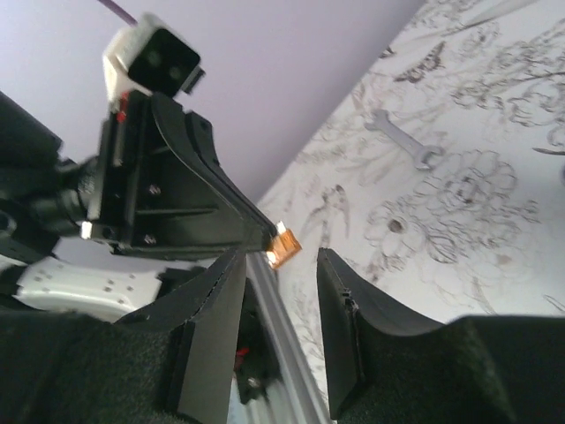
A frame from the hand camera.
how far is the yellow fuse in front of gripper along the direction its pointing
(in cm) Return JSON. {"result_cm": 1.4}
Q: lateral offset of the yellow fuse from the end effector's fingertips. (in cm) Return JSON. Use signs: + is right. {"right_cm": 0.6}
